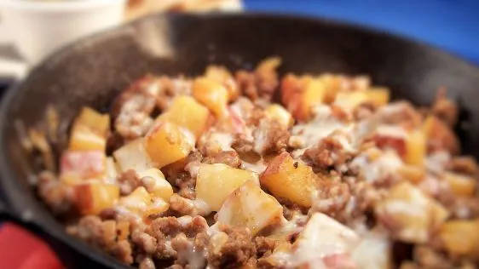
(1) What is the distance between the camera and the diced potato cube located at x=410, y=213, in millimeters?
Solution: Depth: 319 mm.
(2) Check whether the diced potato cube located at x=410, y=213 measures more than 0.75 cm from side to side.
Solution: yep
